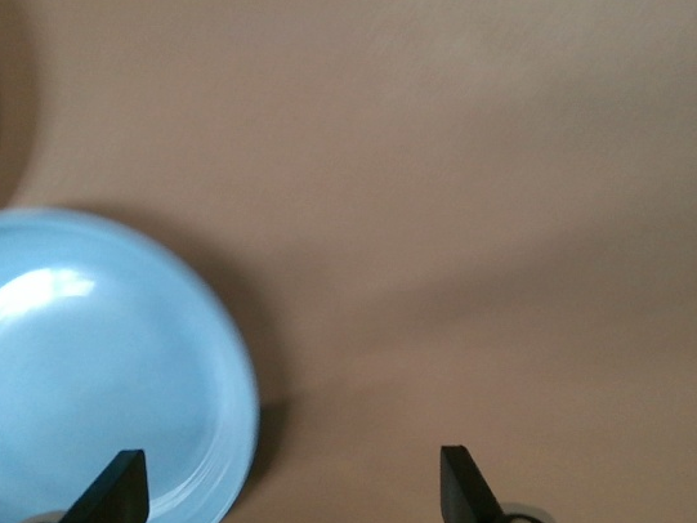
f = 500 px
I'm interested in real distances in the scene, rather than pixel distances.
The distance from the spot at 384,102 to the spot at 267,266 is 3.9 inches.
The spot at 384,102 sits 9.4 inches from the camera.
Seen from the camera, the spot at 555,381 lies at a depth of 10.6 inches.
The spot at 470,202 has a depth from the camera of 9.8 inches.
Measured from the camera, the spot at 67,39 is 9.0 inches away.
